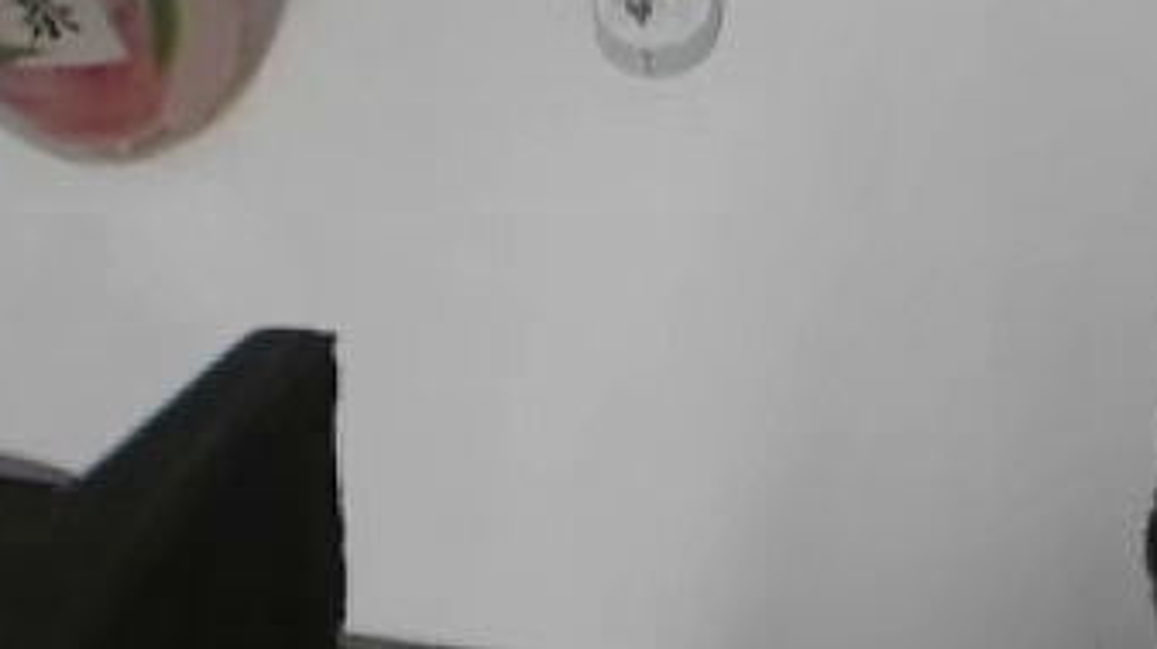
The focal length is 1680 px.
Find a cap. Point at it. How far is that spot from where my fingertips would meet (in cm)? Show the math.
Where the fingertips would meet: at (757, 446), depth ~ 12.1 cm
Cap: at (657, 8), depth ~ 39.5 cm
Ahead = object depth - fingertip depth = 39.5 - 12.1 = 27.4 cm
Right of the fingertips ~ -2.6 cm
Down from the fingertips ~ -4.5 cm
Distance = sqrt(ahead**2 + right**2 + down**2) = sqrt(27.4**2 + (-2.6)**2 + (-4.5)**2) = 27.9 cm
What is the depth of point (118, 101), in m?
0.364
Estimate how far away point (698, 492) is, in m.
0.348
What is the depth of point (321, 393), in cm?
11.4
